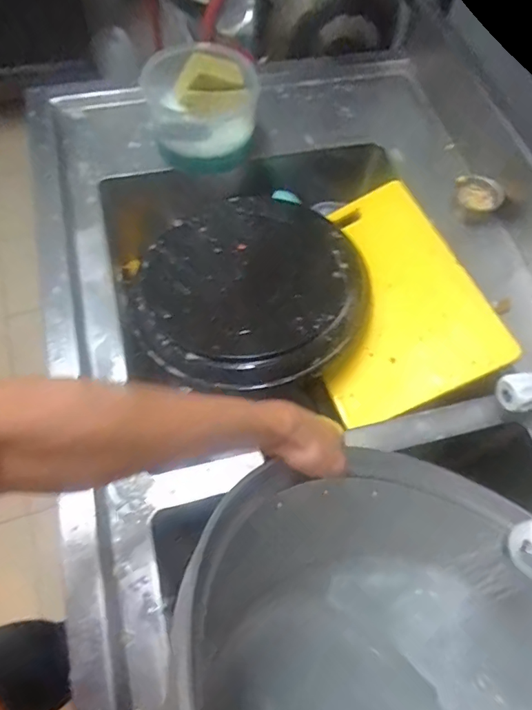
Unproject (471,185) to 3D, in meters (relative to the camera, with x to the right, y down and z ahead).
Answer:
(0.333, -0.275, 0.793)

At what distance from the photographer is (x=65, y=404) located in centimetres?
29.6

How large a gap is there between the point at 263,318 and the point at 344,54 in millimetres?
639

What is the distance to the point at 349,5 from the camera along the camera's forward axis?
904 millimetres

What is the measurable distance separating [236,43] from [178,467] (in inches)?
35.67

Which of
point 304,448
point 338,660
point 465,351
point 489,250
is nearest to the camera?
point 304,448

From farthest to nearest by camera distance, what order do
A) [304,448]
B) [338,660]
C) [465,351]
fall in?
[465,351] > [338,660] > [304,448]

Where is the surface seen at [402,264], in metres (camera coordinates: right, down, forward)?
(0.198, -0.132, 0.712)

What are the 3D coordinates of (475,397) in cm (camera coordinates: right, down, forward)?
(28.0, 5.7, 65.4)

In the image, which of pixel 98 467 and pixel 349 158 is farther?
pixel 349 158

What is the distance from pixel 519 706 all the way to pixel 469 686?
0.047 metres

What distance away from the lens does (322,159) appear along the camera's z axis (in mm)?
858

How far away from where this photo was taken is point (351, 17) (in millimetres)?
914

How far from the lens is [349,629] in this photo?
20.97 inches

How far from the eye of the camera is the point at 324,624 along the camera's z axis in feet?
1.736

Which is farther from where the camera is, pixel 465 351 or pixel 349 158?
pixel 349 158

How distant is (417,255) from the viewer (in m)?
0.711

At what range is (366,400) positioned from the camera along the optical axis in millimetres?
669

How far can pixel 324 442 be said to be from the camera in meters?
0.432

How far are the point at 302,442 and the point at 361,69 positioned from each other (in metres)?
0.831

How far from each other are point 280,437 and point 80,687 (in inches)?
12.95

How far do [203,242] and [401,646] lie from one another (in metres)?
0.568

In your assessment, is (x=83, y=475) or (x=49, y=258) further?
(x=49, y=258)
